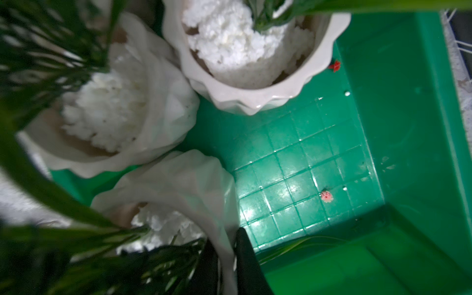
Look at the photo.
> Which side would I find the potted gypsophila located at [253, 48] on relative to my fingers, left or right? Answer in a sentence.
Horizontally, the potted gypsophila located at [253, 48] is offset from the gripper to the right.
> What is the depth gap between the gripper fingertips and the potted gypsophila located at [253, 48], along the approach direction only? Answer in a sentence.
Measured along the approach axis, the fingertips are short of the potted gypsophila located at [253, 48] by 0.047 m.
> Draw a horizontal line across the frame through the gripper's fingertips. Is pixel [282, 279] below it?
Yes.
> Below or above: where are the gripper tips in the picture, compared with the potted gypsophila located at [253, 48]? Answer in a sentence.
The gripper tips appear below the potted gypsophila located at [253, 48] in the picture.
